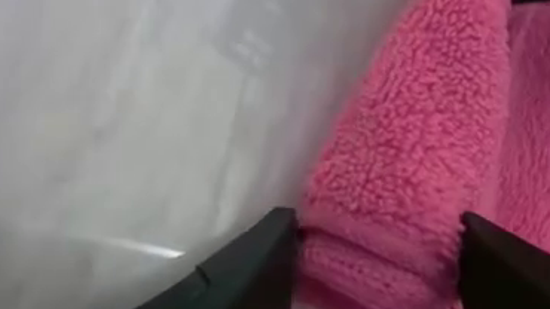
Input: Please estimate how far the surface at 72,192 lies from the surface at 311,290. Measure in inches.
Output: 2.1 inches
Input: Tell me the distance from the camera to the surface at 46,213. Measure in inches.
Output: 3.5 inches
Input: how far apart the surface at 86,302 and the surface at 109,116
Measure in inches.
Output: 1.3 inches
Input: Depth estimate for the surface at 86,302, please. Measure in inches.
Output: 3.5 inches
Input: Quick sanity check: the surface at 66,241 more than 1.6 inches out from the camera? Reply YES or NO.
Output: YES
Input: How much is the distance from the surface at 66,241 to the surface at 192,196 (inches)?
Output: 0.9 inches
